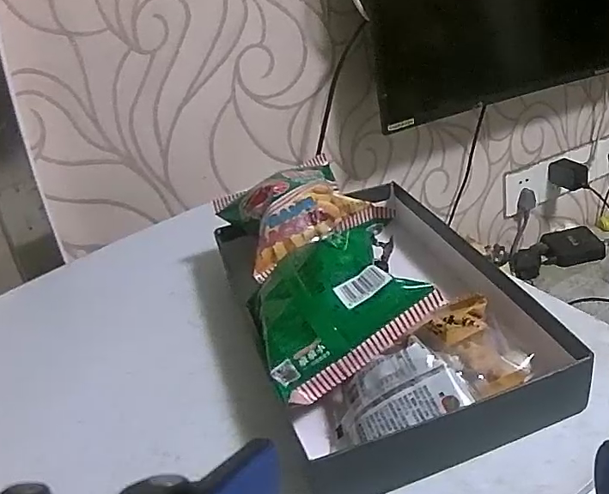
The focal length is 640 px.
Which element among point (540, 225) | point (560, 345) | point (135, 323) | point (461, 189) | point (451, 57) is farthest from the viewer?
point (540, 225)

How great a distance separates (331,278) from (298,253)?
0.041 m

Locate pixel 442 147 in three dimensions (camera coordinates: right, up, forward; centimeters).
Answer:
(21.7, 16.2, 99.6)

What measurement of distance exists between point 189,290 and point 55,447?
19.5 centimetres

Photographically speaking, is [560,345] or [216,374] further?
[216,374]

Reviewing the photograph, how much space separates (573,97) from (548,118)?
7.8 cm

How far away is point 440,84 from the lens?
0.852 m

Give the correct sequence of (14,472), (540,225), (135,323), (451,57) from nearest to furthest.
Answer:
(14,472)
(135,323)
(451,57)
(540,225)

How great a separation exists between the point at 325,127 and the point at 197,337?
43.5cm

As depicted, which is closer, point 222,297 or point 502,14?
point 222,297

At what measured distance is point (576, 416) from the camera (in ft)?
1.108

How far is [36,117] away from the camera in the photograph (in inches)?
27.66

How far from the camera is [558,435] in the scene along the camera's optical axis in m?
0.329

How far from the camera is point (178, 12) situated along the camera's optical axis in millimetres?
738

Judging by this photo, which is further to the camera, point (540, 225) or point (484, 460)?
point (540, 225)

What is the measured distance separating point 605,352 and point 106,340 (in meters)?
0.382

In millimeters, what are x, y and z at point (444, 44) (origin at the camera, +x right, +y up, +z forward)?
(183, 282, 831)

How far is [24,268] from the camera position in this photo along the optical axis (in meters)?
0.697

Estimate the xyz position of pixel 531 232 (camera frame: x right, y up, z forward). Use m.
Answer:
(0.432, 0.031, 1.167)

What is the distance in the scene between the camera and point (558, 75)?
0.950 metres

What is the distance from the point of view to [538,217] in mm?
1161

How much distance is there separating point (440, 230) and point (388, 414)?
208mm

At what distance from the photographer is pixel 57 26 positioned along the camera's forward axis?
0.675 metres
